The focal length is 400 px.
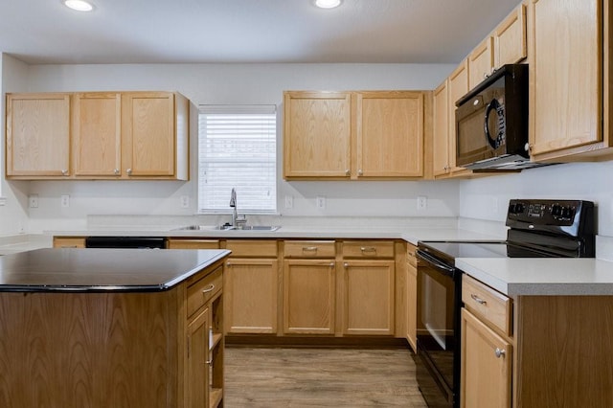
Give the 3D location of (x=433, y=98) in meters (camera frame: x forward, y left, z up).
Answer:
(3.32, -1.06, 0.88)

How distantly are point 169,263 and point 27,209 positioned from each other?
295 cm

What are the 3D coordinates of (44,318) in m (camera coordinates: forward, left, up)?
(1.36, 0.89, -0.39)

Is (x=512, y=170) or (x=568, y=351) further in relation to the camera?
(x=512, y=170)

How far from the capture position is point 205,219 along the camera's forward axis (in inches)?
146

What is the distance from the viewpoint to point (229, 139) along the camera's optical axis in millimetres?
3719

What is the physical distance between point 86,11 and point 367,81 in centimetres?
227

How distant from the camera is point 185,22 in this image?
9.29 ft

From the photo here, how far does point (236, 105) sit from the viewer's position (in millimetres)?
3701

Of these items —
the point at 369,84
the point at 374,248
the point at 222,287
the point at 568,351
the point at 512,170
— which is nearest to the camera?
the point at 568,351

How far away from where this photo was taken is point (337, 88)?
144 inches

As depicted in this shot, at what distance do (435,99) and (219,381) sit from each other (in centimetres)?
264

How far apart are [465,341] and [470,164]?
1.06 m

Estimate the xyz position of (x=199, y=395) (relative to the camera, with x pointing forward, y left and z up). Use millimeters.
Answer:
(1635, 438, -784)

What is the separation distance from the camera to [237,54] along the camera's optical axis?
3441 mm

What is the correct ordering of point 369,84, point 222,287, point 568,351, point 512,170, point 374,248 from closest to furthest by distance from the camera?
point 568,351 < point 222,287 < point 512,170 < point 374,248 < point 369,84

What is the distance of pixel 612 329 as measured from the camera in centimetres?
128

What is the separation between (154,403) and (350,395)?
4.63 feet

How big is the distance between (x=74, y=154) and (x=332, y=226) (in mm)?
2330

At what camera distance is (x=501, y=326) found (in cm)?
137

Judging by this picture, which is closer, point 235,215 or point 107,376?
point 107,376

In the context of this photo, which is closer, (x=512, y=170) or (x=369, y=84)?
(x=512, y=170)

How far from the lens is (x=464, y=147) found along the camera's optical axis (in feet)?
7.92
